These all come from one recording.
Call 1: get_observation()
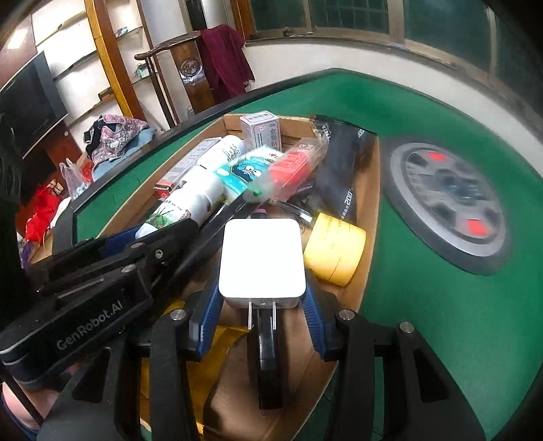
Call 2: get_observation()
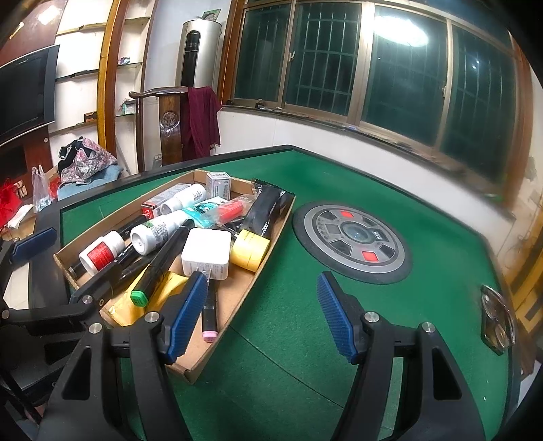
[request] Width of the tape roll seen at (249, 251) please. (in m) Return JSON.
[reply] {"answer_m": 0.034}
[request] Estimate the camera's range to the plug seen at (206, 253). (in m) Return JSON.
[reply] {"answer_m": 0.191}
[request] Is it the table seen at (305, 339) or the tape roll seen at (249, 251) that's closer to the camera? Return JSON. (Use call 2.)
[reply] {"answer": "table"}
